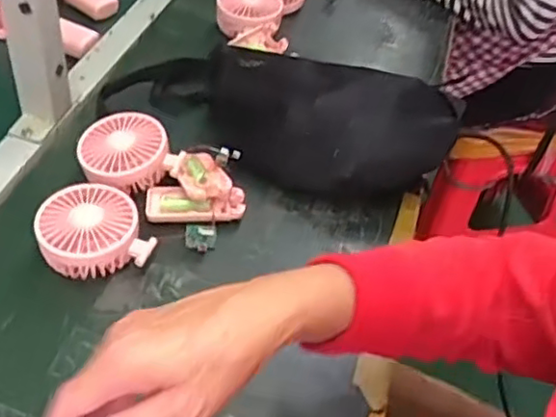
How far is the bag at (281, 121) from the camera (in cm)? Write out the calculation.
Opposite edges: (100, 91), (451, 149)
Physical size ≈ 37.6 cm
Size in the image = √((451 − 100)² + (149 − 91)²) = 356 px
Focal length ≈ 630 px
Distance from the camera = focal length × physical size ÷ size in the image = 630 × 37.6 ÷ 356 = 66.5 cm
